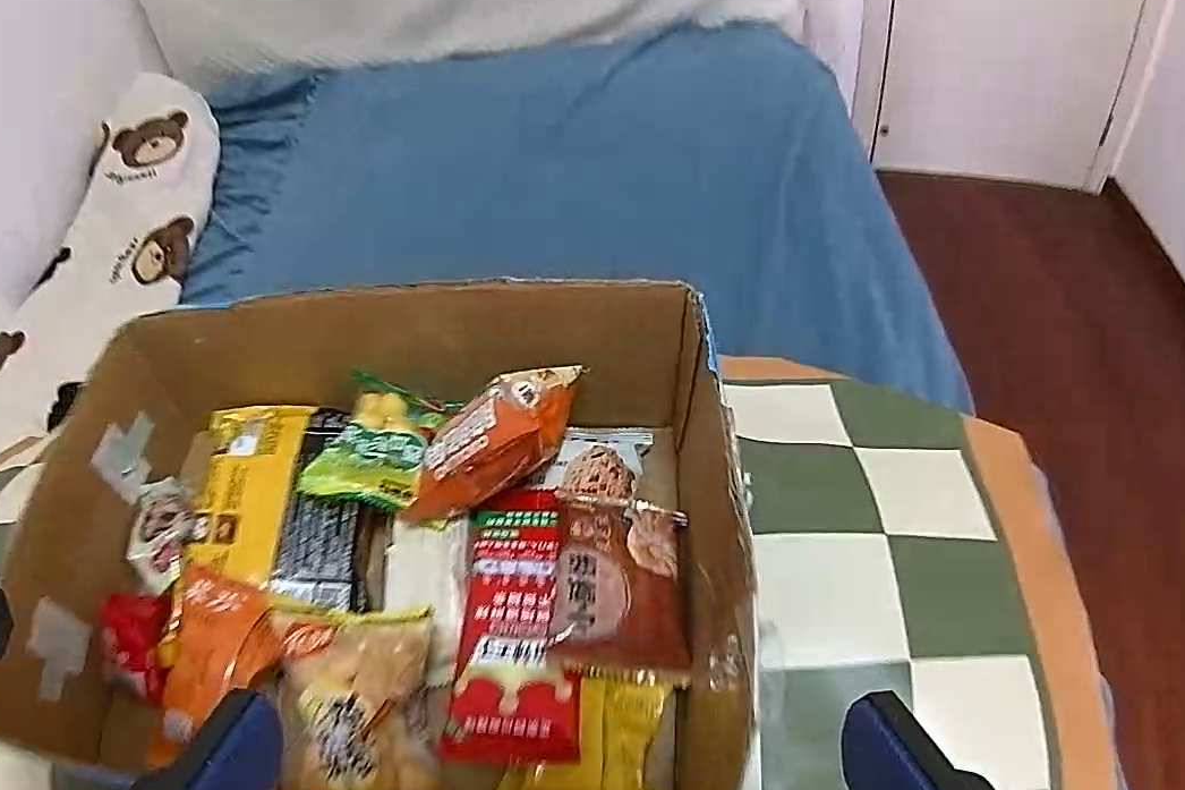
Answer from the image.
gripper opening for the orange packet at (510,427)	0.042 meters
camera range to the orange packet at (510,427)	0.301 meters
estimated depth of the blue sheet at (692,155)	0.999 meters
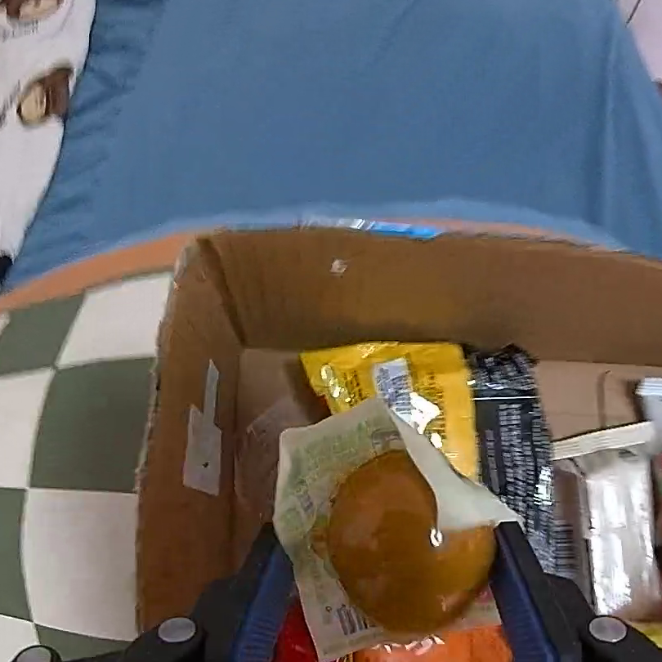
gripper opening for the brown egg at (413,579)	0.037 meters
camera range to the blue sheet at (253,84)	0.714 meters
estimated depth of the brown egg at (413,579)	0.096 meters
